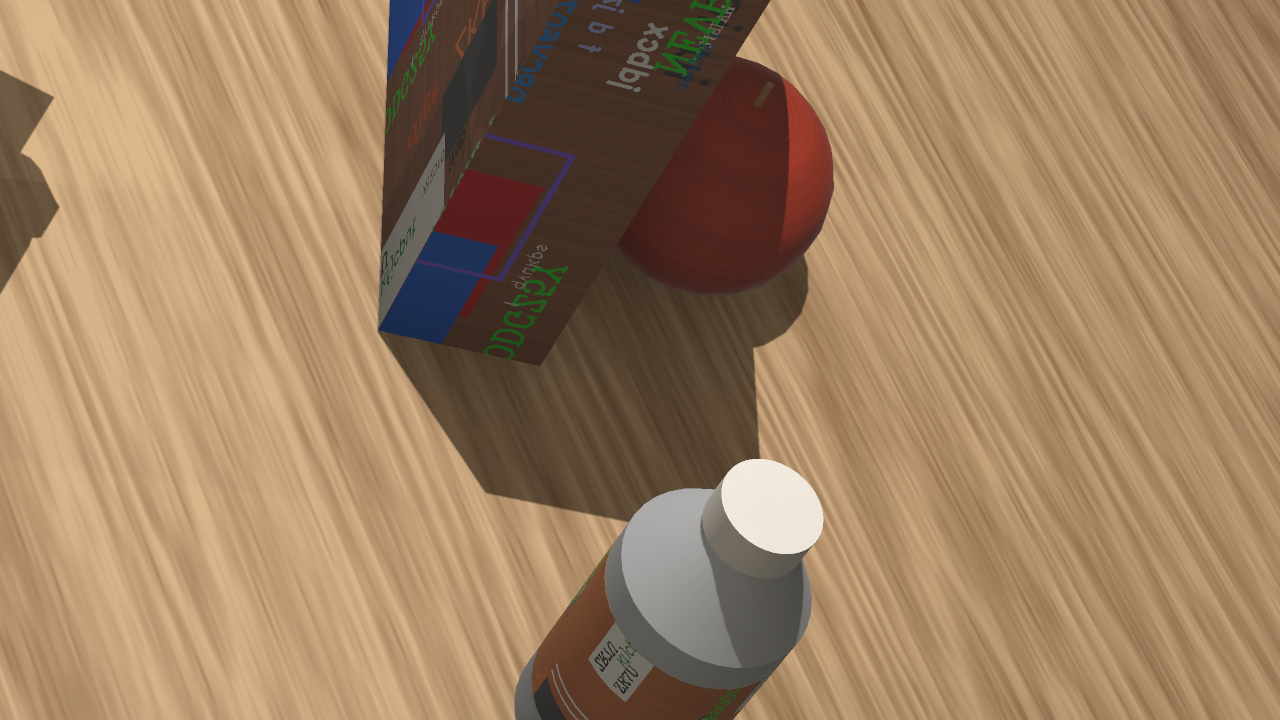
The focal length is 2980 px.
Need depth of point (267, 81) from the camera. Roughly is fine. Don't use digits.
thirty-nine inches
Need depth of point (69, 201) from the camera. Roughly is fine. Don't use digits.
thirty-six inches
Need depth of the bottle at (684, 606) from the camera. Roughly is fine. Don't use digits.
thirty-two inches
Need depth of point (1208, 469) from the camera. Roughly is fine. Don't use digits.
forty-one inches
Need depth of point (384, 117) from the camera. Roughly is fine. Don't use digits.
thirty-nine inches
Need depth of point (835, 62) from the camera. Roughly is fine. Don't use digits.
forty-three inches
